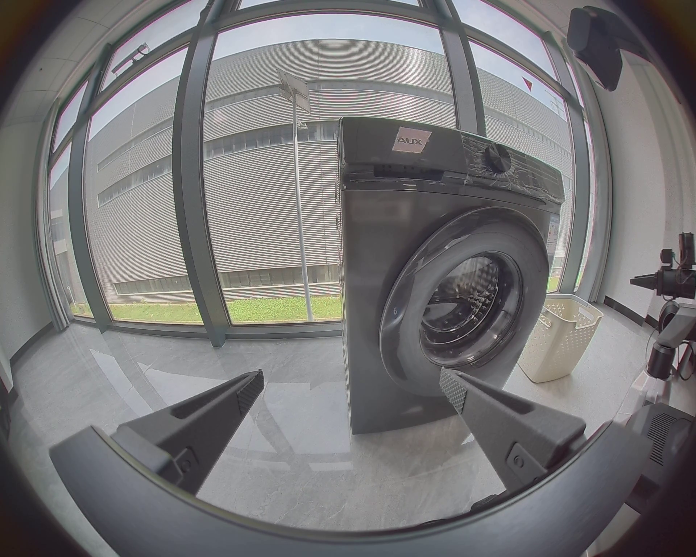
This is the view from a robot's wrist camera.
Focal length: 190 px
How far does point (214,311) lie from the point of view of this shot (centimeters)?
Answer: 91.9 cm
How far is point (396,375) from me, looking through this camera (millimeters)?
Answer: 369 mm
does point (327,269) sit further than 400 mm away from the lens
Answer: Yes
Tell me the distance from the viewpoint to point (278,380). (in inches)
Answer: 29.7 in
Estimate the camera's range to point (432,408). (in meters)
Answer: 0.492 m
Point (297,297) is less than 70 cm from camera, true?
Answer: No
